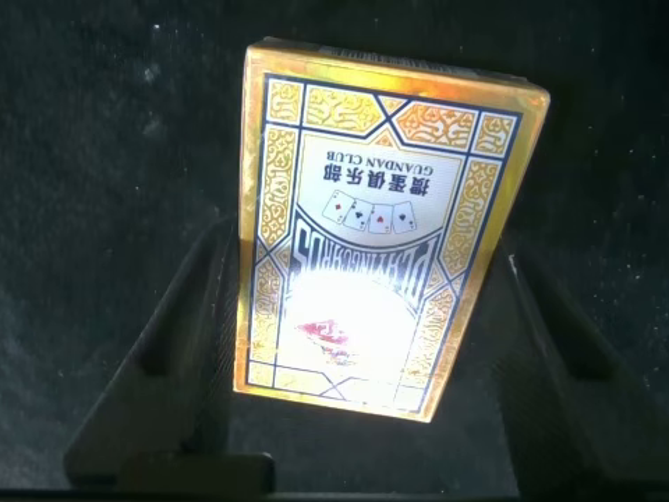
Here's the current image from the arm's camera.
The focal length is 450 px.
What is the Euclidean distance between the box at pixel (377, 229) and the spot at pixel (64, 214)? (Unit: inches) A rough figure will do.
3in
Please tell me the depth of the box at pixel (377, 229) as seen from the camera. (Unit: inches) A rough figure will do.
4in
Report the depth value at the spot at pixel (64, 214). (Unit: inches) A rough figure will do.
4in
From the spot at pixel (73, 262), how far is the spot at pixel (98, 427)? (Unit: inches) A rough figure will do.
2in
Say the depth of the spot at pixel (108, 188). (Unit: inches) A rough figure will do.
4in
